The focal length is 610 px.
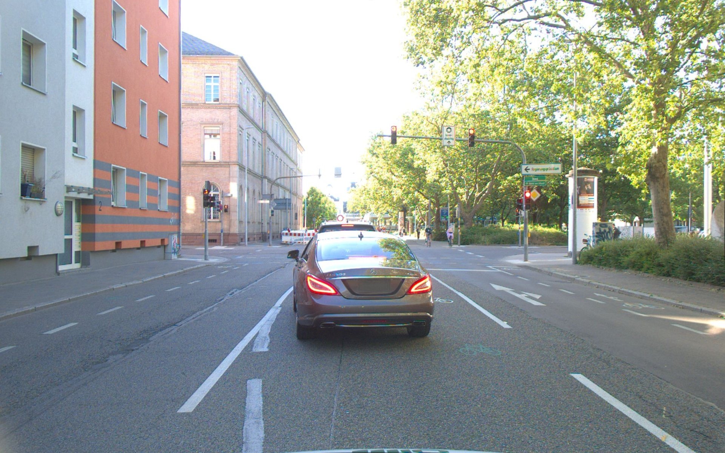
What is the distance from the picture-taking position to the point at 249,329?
9348 millimetres

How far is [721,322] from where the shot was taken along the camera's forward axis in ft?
34.3

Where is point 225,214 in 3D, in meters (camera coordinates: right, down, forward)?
(-10.79, -0.63, 45.98)

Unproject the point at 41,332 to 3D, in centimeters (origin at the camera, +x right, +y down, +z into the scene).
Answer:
(-496, 158, 924)

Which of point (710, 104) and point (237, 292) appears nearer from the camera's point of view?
point (237, 292)

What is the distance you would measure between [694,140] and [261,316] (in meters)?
16.1

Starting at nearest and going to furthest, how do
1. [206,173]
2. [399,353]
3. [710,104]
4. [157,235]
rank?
[399,353] < [710,104] < [157,235] < [206,173]

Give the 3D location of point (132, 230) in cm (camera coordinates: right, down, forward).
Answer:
(-886, 27, 2286)

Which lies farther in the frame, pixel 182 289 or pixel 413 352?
pixel 182 289

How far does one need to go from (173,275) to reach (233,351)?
44.3 feet

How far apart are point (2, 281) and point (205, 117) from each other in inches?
1287

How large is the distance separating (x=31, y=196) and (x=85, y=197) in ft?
10.7

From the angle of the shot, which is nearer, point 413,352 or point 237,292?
point 413,352

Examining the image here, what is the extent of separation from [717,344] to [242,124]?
43321 millimetres

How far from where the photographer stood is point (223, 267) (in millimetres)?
24158

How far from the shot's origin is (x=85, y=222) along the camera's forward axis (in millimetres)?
19727

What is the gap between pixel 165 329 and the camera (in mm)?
9612

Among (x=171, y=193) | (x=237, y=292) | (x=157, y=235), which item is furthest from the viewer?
(x=171, y=193)

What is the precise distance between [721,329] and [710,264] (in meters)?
6.28

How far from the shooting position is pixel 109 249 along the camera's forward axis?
20.7m

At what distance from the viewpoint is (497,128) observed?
53.7m

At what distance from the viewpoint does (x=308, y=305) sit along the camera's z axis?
24.9ft

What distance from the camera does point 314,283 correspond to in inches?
302
